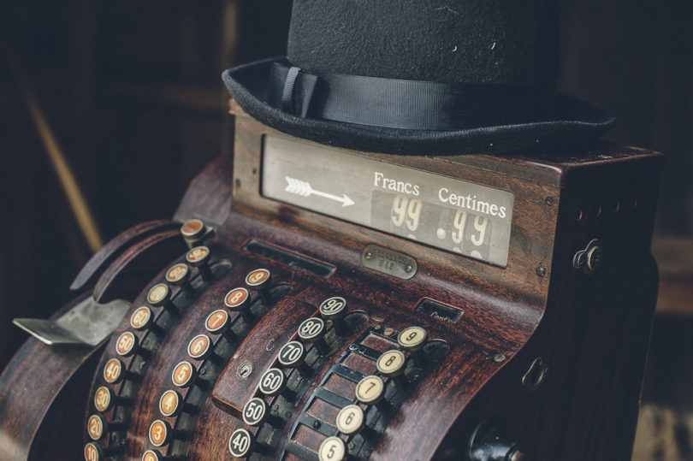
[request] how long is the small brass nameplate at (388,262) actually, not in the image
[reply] Around 4.5 cm, longest side.
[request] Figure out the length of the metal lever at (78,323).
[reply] Approximately 10.4 cm.
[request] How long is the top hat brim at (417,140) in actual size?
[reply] 26.9 cm, roughly.
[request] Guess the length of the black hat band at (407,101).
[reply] Looks like 21.0 cm.
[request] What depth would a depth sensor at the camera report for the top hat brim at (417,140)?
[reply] Around 78.6 cm.
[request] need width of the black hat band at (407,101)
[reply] About 3.4 cm.
